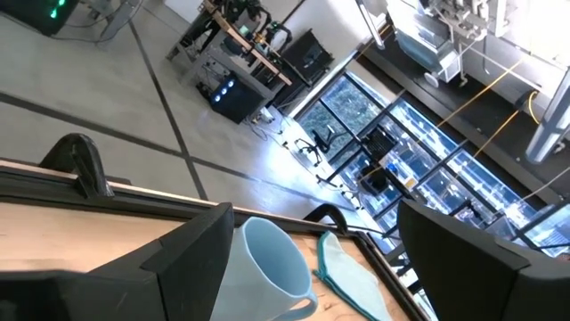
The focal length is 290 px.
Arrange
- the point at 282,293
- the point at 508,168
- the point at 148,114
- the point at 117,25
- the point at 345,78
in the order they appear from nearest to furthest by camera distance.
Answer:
the point at 282,293
the point at 148,114
the point at 117,25
the point at 508,168
the point at 345,78

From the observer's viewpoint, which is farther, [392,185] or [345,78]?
[345,78]

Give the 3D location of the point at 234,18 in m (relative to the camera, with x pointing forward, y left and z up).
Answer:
(3.343, 0.621, 1.692)

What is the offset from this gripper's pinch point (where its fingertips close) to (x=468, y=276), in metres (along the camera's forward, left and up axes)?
(-0.039, -0.034, -0.009)

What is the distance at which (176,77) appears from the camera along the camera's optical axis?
11.390 ft

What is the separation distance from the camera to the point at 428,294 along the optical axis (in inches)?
3.43

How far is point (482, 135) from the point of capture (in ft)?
15.069

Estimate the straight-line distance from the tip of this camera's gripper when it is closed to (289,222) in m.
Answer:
0.477

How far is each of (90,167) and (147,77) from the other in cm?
298.8

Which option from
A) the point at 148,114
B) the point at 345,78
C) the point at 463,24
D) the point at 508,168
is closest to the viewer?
the point at 148,114

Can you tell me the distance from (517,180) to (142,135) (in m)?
4.969

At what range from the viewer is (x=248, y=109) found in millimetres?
3826

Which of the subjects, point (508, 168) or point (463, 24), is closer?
point (463, 24)

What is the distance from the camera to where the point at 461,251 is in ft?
0.237

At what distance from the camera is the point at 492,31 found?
11.652 ft

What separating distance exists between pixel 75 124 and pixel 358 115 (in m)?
4.596

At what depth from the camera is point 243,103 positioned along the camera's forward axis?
147.40 inches

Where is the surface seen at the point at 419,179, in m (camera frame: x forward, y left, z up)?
(4.766, -2.172, -0.264)

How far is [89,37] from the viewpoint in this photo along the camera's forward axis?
100.17 inches

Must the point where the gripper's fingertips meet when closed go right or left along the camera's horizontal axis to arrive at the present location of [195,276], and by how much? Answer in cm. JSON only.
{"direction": "left", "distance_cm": 3.4}

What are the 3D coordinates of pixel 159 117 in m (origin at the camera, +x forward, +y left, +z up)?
(2.470, 1.101, 0.399)

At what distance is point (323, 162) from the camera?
17.938ft

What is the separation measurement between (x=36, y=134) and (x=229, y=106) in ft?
7.869

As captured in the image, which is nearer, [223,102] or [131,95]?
[131,95]

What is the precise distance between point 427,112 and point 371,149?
1370mm

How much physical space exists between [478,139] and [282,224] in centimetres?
511.1

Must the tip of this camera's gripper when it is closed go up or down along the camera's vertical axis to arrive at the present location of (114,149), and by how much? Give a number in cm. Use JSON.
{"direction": "up", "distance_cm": 10.7}
